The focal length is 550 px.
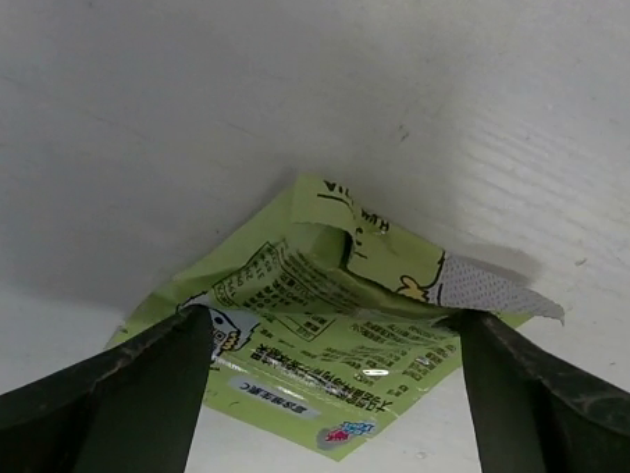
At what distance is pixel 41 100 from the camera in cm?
12.0

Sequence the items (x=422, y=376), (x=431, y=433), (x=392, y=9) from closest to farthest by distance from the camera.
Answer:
(x=392, y=9) < (x=422, y=376) < (x=431, y=433)

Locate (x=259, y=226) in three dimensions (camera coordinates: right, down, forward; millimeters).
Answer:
(-13, -2, 134)

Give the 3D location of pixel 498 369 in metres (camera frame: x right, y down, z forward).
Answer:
(0.036, 0.026, 0.105)

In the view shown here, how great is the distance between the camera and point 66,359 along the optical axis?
0.534 ft

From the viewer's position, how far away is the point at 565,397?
0.081 m

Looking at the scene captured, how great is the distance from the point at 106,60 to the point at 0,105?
0.084ft

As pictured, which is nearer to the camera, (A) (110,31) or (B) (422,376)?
(A) (110,31)

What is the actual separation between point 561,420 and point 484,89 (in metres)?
0.073

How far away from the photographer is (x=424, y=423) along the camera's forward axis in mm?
182

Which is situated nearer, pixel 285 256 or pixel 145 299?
pixel 285 256

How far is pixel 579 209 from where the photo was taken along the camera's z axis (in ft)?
0.442

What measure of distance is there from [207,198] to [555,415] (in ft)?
0.296

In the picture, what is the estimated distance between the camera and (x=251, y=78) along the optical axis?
11.7 cm

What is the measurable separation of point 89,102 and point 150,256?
4.1 cm

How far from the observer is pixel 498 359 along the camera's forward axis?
10.5cm

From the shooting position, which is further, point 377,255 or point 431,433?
point 431,433

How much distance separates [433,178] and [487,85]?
0.025m

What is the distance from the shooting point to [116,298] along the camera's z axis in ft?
0.493

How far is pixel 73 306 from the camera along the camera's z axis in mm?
152

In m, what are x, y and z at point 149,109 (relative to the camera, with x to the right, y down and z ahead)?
(-0.035, -0.027, 0.121)

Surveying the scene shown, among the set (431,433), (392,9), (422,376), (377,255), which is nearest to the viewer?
(392,9)

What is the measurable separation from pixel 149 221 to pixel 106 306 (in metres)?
0.032
